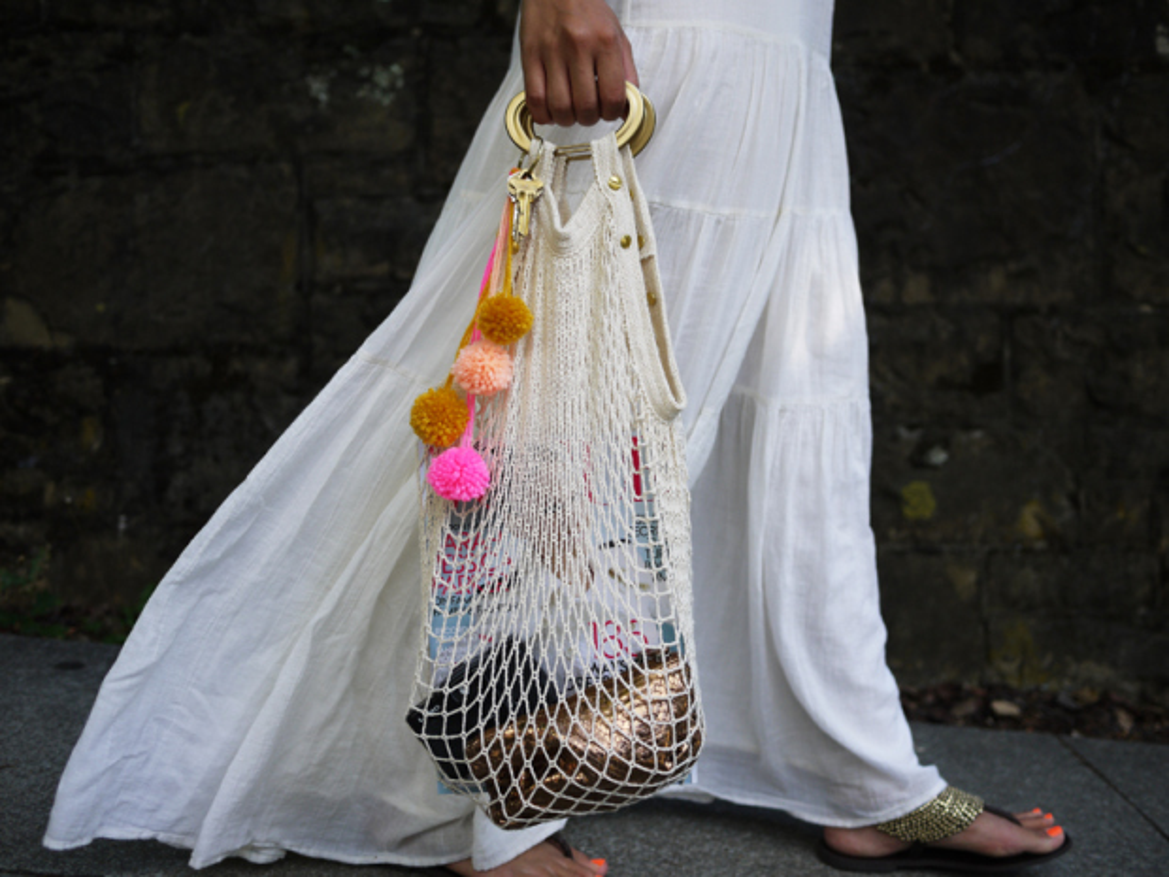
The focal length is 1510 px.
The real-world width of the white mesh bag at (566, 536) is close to 20.7 centimeters.
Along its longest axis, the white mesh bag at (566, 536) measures 53.9 centimeters.
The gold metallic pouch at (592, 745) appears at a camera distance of 114.2 centimeters.
